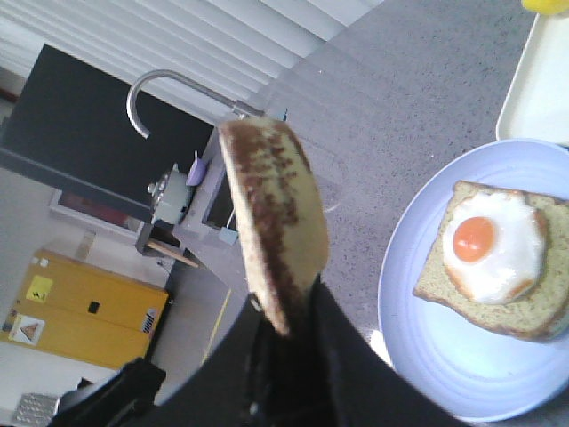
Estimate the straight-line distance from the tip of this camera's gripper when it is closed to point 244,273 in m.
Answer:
0.844

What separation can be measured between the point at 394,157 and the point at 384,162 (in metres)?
0.019

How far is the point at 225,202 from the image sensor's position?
1404 mm

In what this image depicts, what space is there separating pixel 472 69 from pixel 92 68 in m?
1.909

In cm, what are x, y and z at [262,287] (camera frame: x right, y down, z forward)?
(-0.4, 1.9, 9.9)

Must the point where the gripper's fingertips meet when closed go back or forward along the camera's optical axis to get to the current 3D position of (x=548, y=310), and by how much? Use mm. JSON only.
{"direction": "forward", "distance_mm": 169}

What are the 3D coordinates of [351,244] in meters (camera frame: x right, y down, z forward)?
(0.094, 0.055, 0.589)

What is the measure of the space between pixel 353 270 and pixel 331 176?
0.220m

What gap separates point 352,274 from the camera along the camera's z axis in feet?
1.830

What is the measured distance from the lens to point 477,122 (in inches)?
18.05

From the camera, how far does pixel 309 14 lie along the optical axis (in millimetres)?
988

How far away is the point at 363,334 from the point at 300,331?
16.57 inches

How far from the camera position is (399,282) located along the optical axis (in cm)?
43.8

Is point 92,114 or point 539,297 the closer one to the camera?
point 539,297

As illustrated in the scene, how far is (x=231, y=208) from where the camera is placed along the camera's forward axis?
4.271 feet

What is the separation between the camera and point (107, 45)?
167.0cm

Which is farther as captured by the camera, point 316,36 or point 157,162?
point 157,162

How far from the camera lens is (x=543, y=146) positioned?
33.1 centimetres

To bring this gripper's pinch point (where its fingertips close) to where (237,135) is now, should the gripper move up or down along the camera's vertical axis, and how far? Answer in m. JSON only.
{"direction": "up", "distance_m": 0.049}

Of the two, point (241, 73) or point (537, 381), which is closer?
point (537, 381)

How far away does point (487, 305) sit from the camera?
1.070ft

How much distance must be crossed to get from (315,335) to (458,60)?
52.6 cm

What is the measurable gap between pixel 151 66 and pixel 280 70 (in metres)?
0.639

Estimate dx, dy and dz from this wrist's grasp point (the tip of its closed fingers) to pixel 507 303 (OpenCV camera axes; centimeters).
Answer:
(15.6, 3.9, 19.6)

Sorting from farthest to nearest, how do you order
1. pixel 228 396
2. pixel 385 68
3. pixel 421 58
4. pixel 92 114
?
pixel 92 114, pixel 385 68, pixel 421 58, pixel 228 396

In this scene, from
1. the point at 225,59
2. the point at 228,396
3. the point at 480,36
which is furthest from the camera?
the point at 225,59

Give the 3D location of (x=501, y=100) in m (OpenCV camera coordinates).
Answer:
(0.219, -0.102, 0.439)
